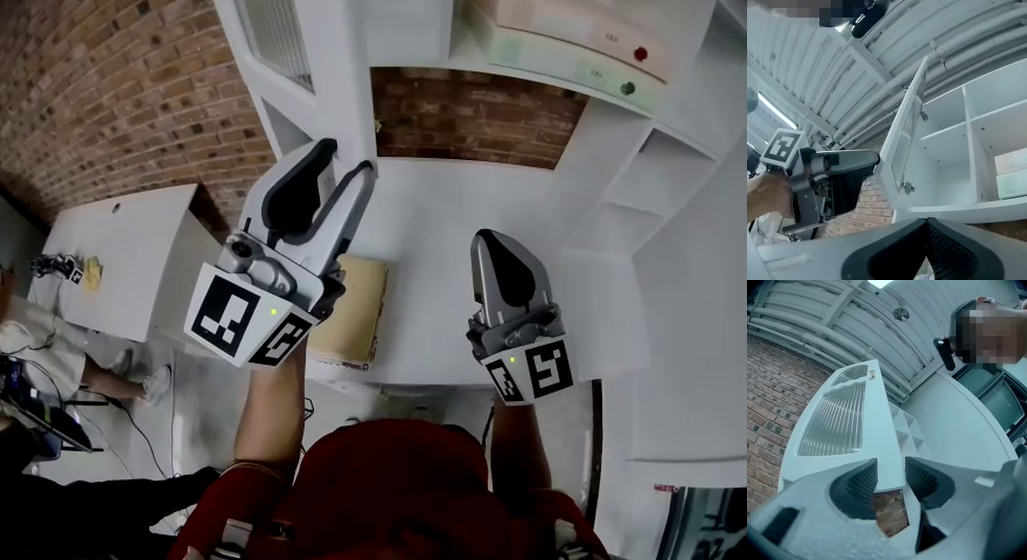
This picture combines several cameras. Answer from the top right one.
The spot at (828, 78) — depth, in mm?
The depth is 2146 millimeters.
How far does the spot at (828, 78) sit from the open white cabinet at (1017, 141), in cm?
Close to 251.6 centimeters.
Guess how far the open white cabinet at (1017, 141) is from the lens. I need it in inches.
About 15.0 inches.
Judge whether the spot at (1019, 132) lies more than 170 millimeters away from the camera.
yep
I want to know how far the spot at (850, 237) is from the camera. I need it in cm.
Around 7.3 centimeters.
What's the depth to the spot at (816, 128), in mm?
About 3340 millimeters from the camera.
